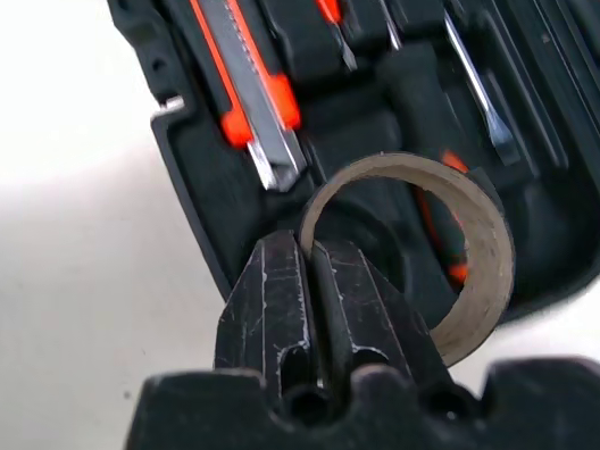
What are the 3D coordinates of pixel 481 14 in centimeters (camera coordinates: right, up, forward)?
(6.7, 7.8, 17.2)

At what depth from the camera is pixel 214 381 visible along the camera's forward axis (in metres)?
0.059

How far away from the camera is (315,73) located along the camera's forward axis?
164 mm

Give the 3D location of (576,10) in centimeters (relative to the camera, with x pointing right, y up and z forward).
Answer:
(9.9, 7.6, 16.9)

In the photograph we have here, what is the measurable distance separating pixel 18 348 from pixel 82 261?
1.44 inches

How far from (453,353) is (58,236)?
0.137m

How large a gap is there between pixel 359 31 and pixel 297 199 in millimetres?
66

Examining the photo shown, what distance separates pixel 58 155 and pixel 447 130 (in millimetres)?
141

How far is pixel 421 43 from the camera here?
0.164 meters

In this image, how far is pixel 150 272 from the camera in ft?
0.525

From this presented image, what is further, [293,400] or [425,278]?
[425,278]

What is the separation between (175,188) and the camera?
0.469ft

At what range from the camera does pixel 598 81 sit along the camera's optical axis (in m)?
0.164

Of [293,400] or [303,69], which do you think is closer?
[293,400]

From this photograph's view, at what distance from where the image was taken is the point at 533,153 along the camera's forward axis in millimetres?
165

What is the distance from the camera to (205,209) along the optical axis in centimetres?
14.5

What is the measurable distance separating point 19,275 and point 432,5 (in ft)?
0.586

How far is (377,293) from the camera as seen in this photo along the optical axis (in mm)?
77

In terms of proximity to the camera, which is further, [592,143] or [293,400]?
[592,143]

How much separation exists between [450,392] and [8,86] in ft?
0.609

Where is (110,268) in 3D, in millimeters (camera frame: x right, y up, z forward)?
(-68, -16, 159)
